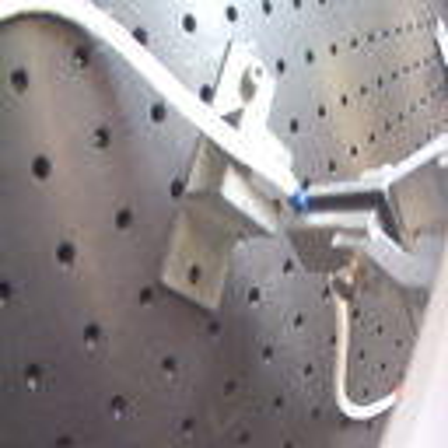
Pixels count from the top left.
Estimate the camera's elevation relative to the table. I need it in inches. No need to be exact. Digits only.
5
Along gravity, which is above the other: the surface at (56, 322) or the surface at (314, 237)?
surface at (314, 237)
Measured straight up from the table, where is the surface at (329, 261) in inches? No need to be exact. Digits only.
2
